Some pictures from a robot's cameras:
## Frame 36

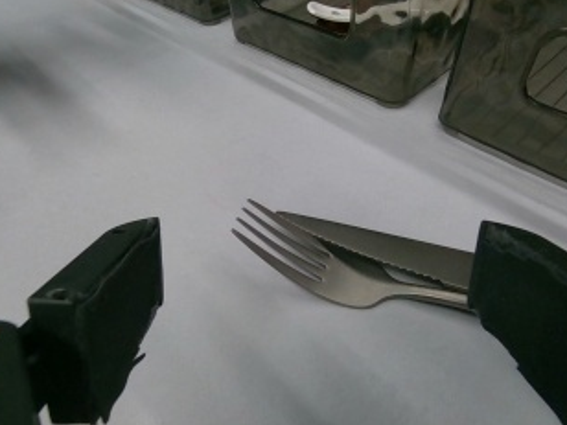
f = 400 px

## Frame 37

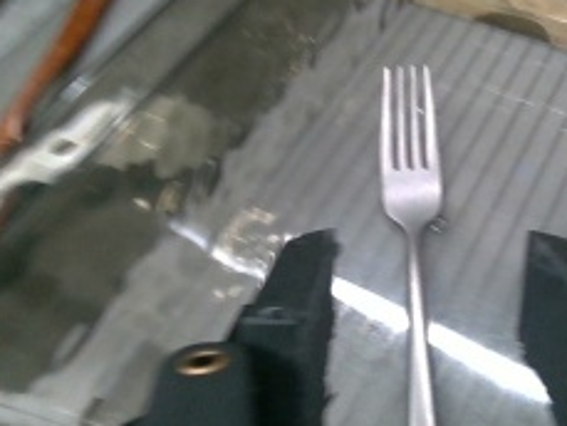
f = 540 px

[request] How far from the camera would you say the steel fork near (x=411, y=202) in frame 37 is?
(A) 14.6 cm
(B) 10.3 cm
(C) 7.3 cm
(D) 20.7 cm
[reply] D
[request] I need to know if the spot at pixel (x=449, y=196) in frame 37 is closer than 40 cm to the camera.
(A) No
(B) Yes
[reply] B
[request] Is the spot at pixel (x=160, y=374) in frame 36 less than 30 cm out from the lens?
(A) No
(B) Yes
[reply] B
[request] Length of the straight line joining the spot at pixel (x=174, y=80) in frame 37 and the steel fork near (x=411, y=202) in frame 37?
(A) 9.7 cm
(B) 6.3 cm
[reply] A
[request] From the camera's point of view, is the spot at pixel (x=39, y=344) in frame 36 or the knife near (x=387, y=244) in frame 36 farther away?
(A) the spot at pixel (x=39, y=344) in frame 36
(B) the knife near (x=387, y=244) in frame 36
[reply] B
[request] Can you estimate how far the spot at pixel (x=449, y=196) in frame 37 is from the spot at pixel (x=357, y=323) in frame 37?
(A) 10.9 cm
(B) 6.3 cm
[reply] B
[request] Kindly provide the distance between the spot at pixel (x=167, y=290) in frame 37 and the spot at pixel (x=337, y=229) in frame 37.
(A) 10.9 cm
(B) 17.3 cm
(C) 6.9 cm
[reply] C
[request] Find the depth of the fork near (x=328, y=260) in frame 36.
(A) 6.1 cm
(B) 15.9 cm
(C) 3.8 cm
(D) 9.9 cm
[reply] B
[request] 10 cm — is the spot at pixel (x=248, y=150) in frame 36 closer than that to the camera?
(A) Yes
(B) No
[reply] B
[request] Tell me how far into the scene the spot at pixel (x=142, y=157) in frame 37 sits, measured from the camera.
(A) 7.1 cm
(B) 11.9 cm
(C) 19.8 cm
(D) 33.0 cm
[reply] C
